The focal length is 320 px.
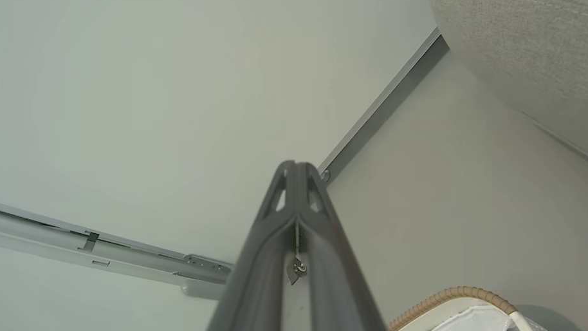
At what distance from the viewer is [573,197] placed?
1.418 feet

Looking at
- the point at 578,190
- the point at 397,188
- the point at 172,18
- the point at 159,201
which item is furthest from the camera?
the point at 159,201

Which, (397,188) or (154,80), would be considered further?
(397,188)

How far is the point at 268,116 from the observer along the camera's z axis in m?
0.711

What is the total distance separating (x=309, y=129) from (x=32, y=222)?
71.2 cm

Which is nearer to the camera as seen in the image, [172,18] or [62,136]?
[172,18]

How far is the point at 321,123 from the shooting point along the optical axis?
2.459 ft

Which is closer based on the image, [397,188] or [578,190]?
[578,190]

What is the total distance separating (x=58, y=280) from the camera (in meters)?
0.655

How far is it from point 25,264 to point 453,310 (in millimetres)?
788

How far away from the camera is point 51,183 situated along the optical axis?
27.64 inches

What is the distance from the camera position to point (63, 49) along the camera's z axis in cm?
53.6

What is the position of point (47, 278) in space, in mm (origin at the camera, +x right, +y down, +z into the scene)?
(-511, 236, 644)

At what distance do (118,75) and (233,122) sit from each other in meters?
0.247

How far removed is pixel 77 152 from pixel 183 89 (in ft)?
0.918

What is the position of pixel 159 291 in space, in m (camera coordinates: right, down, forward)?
(-0.327, 0.306, 0.775)

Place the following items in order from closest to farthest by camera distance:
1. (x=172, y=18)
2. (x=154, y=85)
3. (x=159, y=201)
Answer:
(x=172, y=18) → (x=154, y=85) → (x=159, y=201)

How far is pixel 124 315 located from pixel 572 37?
2.767 ft

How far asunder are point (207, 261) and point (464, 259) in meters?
0.708

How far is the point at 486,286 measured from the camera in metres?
0.486

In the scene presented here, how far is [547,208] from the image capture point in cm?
45.4

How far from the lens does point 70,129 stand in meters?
0.632

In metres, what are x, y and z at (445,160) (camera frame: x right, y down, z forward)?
(0.294, -0.009, 0.620)
